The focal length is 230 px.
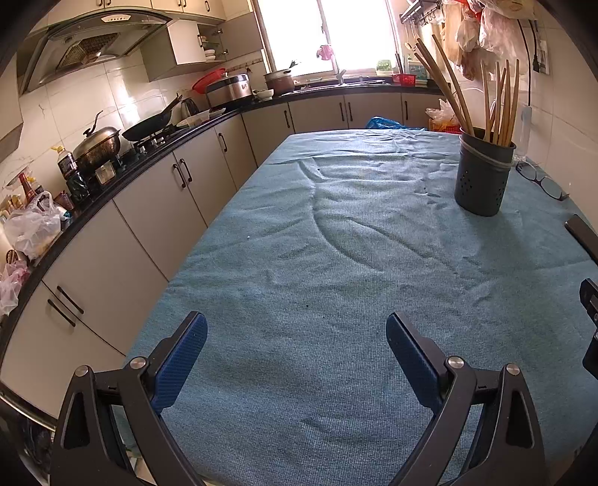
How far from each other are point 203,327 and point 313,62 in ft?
7.128

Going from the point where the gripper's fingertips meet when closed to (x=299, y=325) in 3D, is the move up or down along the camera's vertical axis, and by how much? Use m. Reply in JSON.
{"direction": "down", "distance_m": 0.026}

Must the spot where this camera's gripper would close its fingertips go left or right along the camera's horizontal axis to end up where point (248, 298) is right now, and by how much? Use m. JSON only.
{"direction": "left", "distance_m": 0.045}

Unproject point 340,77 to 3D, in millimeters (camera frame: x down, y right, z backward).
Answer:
(-1286, 320, -1354)

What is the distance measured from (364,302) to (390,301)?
23 mm

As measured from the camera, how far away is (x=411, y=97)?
41.94 inches

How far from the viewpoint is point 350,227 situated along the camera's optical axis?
25.3 centimetres

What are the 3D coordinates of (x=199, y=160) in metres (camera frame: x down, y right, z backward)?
(-0.464, -0.510, -1.059)

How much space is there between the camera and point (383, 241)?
9.07 inches

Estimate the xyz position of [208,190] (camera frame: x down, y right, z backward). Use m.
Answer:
(-0.317, -0.484, -1.155)

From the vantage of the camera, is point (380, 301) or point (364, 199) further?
point (364, 199)

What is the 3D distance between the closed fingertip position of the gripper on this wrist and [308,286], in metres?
0.075

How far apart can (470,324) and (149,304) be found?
100.6cm

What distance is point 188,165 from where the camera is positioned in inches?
38.81

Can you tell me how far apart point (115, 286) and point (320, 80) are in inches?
79.19

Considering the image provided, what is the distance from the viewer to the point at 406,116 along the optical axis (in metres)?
1.159

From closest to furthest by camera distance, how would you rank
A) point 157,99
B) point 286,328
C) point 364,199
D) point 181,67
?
point 286,328 → point 364,199 → point 181,67 → point 157,99

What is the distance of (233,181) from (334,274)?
133.9 centimetres

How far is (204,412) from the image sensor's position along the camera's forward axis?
0.128 metres

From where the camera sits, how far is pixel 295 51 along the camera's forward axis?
1451 millimetres

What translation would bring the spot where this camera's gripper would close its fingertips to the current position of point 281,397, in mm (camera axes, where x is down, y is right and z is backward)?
(66, -11, -3)

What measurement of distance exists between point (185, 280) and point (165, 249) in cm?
78.9

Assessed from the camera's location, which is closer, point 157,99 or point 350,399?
point 350,399

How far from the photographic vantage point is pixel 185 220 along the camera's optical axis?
0.997m

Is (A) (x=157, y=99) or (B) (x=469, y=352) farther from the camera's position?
(A) (x=157, y=99)

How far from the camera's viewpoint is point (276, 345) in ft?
0.546

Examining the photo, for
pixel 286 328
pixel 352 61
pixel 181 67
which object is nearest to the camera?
pixel 286 328
